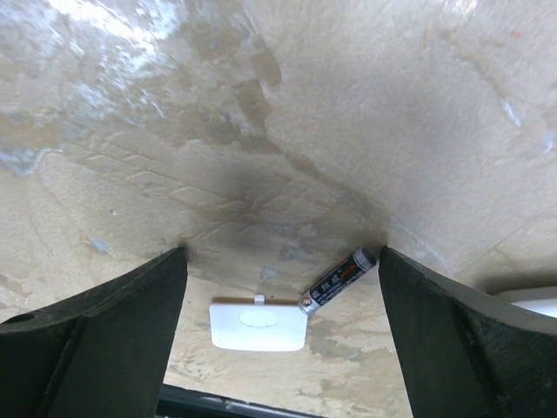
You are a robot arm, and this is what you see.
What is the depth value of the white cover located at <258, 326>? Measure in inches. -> Around 7.1 in.
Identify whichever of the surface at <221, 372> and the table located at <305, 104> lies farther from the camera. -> The surface at <221, 372>.
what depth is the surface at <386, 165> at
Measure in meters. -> Around 0.125 m.
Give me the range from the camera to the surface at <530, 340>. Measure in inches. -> Around 2.2 in.
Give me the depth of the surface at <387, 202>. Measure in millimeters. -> Around 134 mm.
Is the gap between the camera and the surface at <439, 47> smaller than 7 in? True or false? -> True.
